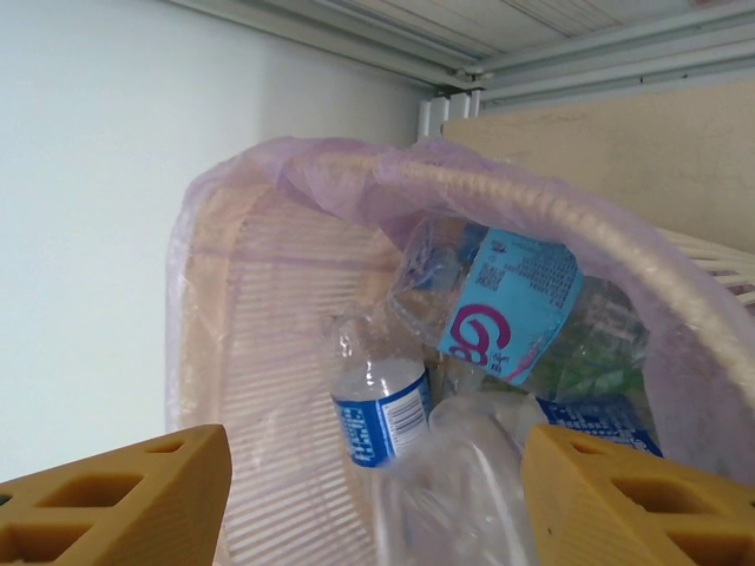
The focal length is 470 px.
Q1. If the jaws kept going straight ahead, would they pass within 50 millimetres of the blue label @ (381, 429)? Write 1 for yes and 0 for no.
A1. 0

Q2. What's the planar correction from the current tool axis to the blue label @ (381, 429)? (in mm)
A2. right: 2; down: 116

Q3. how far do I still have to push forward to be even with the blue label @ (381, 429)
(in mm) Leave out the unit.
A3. 123

